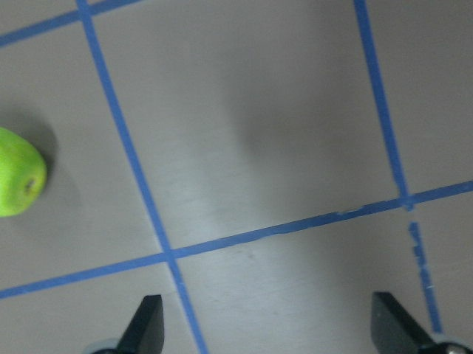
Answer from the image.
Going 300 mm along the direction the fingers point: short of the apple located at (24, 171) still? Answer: No
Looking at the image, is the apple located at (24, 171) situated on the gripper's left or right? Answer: Going by the photo, left.
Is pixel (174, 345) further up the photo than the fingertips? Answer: No.
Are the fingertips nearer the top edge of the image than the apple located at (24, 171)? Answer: No.
